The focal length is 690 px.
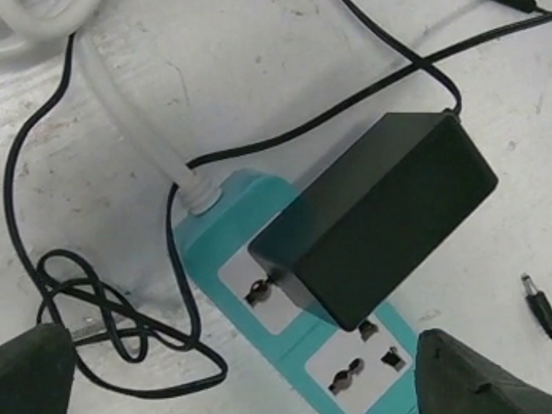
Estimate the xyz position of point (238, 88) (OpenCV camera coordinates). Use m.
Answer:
(-0.014, -0.045, 0.266)

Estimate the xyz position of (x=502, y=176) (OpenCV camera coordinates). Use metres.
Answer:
(0.100, -0.013, 0.307)

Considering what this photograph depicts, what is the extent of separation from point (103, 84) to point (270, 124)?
66 millimetres

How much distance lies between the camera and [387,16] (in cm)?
28.3

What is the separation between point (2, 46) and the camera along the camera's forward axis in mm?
217

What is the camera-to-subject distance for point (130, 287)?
0.852 feet

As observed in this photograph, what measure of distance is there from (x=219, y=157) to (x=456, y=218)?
0.095 meters

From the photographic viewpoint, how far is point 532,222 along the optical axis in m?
0.315

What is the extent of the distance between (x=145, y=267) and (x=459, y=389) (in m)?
0.167

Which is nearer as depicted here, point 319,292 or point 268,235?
point 319,292

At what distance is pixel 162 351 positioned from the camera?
0.872 feet

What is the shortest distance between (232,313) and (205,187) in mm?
46

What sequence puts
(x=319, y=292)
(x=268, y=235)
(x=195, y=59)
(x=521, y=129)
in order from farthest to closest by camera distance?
(x=521, y=129), (x=195, y=59), (x=268, y=235), (x=319, y=292)

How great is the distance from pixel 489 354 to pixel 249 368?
11.5 cm

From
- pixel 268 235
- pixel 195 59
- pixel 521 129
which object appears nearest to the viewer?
pixel 268 235

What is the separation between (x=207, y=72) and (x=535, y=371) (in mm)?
207

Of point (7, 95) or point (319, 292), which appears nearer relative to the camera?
point (319, 292)

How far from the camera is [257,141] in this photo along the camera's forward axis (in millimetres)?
270

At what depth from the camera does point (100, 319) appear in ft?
0.845

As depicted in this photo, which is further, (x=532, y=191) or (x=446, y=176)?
(x=532, y=191)

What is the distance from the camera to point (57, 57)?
0.244 metres

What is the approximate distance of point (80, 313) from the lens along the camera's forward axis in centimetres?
25.4

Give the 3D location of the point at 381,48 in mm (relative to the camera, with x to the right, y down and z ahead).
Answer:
(42, -63, 283)
